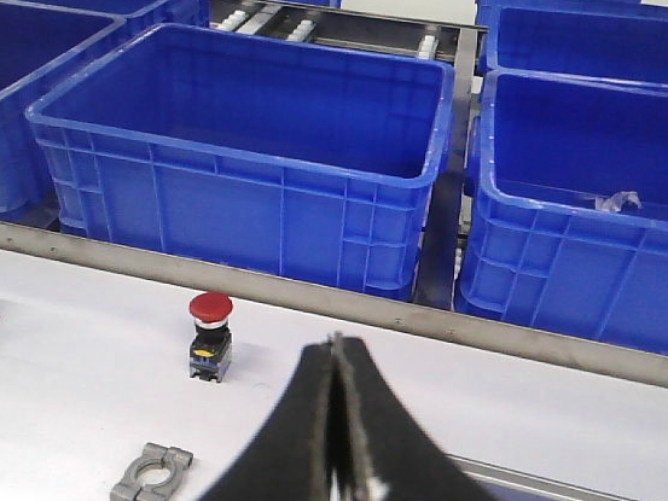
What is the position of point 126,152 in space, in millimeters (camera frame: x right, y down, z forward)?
(-209, -99, 594)

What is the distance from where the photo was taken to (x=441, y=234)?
2.354ft

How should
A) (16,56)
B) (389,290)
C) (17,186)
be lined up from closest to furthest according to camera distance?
(389,290) → (17,186) → (16,56)

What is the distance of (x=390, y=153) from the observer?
0.86 metres

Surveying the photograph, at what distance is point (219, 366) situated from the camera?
537mm

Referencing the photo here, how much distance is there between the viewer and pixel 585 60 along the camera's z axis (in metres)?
1.00

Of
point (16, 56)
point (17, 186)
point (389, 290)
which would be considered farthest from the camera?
point (16, 56)

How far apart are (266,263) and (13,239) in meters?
0.31

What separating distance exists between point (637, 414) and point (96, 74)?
676mm

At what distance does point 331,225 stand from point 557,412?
0.27 m

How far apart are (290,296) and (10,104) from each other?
1.209 feet

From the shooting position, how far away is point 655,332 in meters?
0.58

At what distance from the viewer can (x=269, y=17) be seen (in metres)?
1.32

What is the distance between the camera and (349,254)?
610mm

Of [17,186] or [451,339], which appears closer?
[451,339]

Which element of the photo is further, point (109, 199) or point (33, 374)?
point (109, 199)

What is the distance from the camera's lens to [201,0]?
103.9 cm

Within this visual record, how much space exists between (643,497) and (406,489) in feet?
1.66

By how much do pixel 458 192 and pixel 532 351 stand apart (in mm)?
253

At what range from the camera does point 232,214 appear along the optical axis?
61.4 centimetres

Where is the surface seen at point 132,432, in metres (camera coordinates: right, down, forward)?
(-0.164, 0.147, 0.491)

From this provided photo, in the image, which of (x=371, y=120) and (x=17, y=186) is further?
(x=371, y=120)

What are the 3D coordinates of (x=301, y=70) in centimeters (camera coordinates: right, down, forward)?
(-4.5, -25.0, 81.5)
